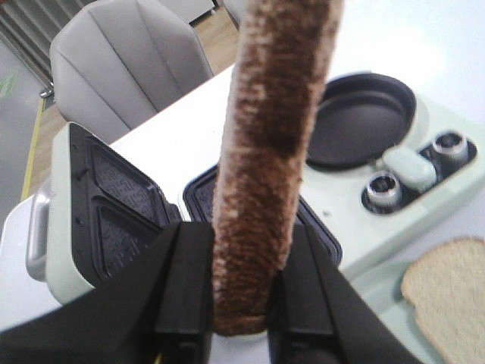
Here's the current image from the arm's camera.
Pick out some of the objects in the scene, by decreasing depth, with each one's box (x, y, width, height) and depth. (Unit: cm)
gray leather chair: [50, 0, 162, 143], 125.6 cm
round beige bread slice: [401, 237, 84, 127], 35.4 cm

